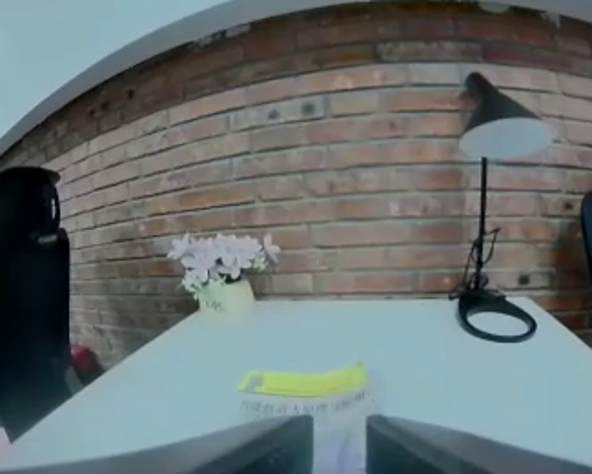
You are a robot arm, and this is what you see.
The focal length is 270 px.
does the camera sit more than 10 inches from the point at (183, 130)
Yes.
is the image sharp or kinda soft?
soft, a bit blurry
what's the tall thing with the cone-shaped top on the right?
a black desk lamp
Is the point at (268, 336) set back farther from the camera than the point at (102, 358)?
No.
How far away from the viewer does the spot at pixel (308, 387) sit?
12.7 inches.
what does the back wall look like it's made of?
brick
